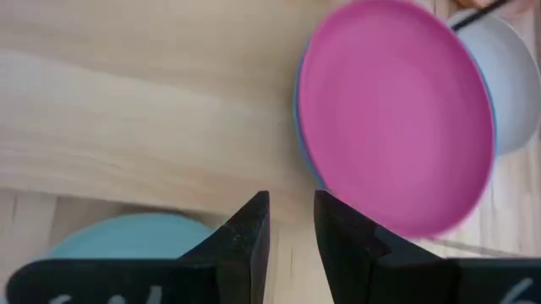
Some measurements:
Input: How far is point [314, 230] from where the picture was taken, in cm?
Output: 26.5 cm.
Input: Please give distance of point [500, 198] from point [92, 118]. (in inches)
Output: 17.8 in.
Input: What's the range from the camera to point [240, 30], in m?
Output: 0.214 m.
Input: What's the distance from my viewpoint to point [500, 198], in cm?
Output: 34.7 cm.
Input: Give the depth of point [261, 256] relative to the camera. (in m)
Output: 0.078 m.
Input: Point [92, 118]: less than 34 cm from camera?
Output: Yes.
